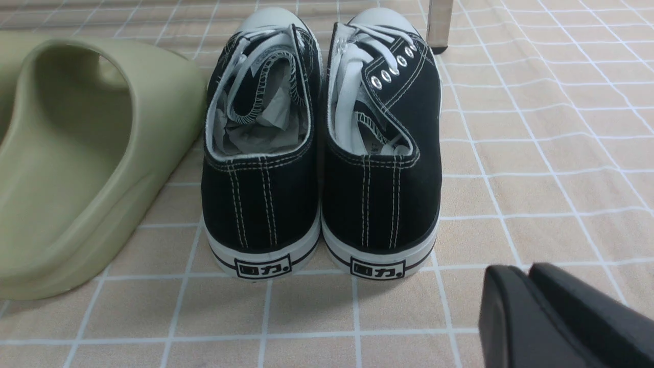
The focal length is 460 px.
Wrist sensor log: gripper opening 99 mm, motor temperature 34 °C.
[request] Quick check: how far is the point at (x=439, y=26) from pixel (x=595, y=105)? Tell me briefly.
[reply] I'd say 16.8 centimeters.
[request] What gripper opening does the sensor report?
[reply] 99 mm
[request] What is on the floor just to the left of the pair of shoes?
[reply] A green plastic container
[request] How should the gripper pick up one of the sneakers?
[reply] Pinch the heel collar gently and lift straight up
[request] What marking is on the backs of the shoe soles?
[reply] Boxed Chinese characters, 回力
